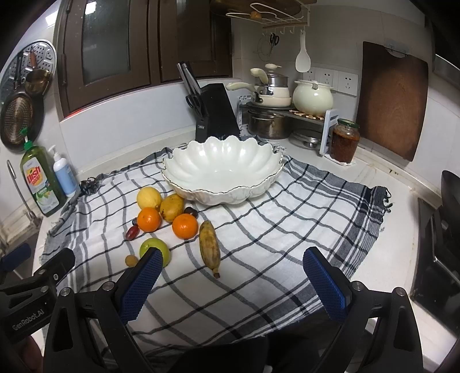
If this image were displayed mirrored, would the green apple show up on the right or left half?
right

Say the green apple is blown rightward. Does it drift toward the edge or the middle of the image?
the middle

